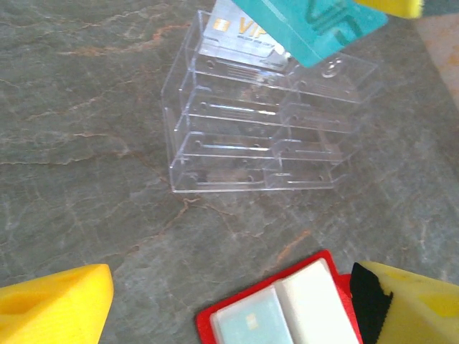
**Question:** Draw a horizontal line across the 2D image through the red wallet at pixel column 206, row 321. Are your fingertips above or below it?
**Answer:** above

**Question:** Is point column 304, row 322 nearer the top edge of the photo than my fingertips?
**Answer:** no

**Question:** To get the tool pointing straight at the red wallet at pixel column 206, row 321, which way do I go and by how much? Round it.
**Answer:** left: 0.02 metres and down: 0.12 metres

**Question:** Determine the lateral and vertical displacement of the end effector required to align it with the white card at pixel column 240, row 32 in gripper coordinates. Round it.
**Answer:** right: 0.01 metres and up: 0.07 metres

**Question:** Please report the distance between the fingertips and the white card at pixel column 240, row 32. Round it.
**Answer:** ~0.19 metres

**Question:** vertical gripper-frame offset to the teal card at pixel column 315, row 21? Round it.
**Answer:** up: 0.08 metres

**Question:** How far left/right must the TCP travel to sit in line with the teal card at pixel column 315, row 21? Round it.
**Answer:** right: 0.05 metres

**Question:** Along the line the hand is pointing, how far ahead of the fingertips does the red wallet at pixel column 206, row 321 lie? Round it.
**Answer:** ~0.07 metres

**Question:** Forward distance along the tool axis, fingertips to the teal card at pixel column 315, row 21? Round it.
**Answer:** ~0.12 metres

